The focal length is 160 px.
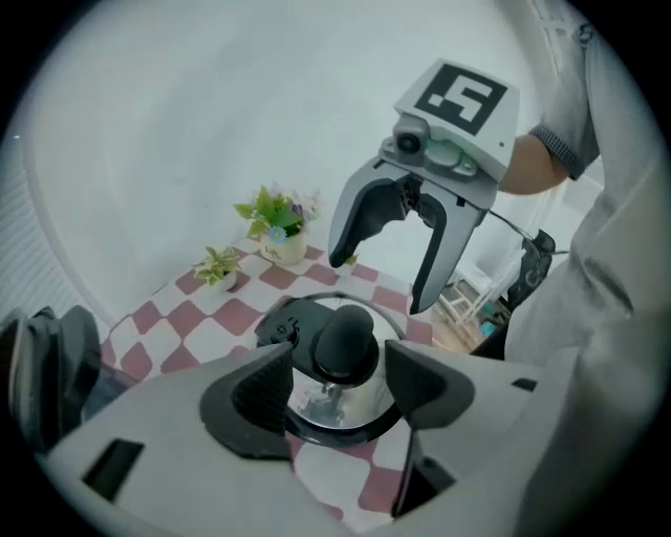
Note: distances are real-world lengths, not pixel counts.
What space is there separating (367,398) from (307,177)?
0.606 meters

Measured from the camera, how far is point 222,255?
28.5 centimetres

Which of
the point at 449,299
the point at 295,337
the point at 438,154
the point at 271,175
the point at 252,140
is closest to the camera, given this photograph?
the point at 438,154

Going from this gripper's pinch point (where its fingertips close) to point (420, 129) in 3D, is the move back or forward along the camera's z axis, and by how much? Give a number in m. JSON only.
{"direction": "back", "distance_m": 0.032}

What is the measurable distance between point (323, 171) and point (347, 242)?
19.06 inches

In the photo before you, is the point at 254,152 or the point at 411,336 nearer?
the point at 411,336

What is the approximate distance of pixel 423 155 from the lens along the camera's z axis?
0.314ft

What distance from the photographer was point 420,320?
0.322 meters

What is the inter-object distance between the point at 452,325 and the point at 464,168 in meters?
1.610

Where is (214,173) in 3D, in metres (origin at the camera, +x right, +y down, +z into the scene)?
(-0.380, -0.287, 0.377)

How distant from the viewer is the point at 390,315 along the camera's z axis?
1.070 ft

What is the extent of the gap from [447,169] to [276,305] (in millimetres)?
330

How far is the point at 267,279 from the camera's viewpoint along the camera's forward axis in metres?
0.356

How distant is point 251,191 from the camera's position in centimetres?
45.9

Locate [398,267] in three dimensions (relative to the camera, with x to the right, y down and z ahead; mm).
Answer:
(202, 7, 493)

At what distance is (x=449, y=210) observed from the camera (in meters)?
0.098

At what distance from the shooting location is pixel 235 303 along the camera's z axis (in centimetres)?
28.7

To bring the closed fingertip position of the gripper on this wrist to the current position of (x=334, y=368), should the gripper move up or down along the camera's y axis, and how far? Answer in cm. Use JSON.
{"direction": "down", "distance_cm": 5.5}

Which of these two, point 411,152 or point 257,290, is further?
point 257,290

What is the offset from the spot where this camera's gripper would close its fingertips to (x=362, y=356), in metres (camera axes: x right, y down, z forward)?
(0.020, 0.046, 0.049)

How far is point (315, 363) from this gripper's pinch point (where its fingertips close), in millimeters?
91

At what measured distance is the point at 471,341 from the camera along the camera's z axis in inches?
42.42

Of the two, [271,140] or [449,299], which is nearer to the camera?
[271,140]

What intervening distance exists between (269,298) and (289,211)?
0.189 metres

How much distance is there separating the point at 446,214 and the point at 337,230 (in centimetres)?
9.0

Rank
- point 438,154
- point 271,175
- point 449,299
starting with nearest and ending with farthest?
point 438,154
point 271,175
point 449,299

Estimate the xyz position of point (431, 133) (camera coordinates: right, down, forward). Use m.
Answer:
(0.068, -0.095, 0.084)
